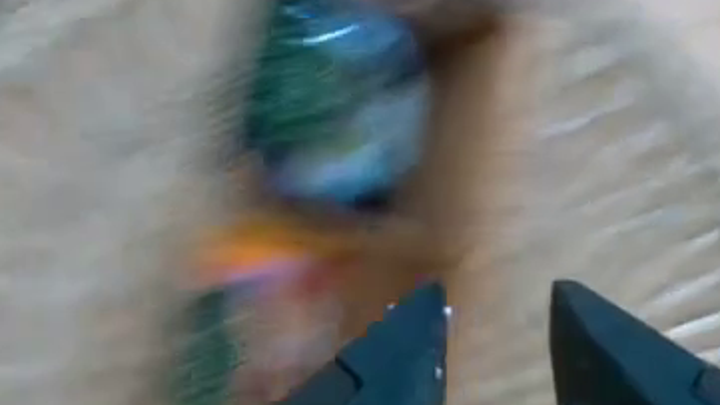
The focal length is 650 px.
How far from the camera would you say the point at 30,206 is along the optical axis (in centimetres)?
23.7

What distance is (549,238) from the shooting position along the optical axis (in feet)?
0.83

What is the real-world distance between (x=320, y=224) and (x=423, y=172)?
3.9cm

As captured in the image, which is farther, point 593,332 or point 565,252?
point 565,252

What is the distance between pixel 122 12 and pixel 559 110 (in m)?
0.17

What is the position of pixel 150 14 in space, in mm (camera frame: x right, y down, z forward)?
(-76, -69, 247)

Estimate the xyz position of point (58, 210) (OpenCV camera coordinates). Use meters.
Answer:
(-0.103, 0.003, 0.237)

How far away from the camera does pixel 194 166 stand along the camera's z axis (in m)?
0.24

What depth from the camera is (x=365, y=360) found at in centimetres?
7.4

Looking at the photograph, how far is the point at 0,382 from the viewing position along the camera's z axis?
0.758 ft

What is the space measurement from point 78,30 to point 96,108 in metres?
0.03

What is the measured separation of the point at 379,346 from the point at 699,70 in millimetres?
252

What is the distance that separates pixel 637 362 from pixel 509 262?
18.0 cm

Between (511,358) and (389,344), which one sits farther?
(511,358)

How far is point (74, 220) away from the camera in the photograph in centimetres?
23.8

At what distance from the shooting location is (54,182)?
0.24 meters

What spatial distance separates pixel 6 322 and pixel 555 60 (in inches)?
8.83

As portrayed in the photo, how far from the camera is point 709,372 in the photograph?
6.6 cm

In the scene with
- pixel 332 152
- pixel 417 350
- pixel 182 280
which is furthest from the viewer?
pixel 182 280

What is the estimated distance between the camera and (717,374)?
66 mm

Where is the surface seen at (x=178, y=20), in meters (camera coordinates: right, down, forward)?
(-0.066, -0.067, 0.248)

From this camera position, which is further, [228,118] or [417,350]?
[228,118]

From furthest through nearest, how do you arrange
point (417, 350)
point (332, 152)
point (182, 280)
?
1. point (182, 280)
2. point (332, 152)
3. point (417, 350)
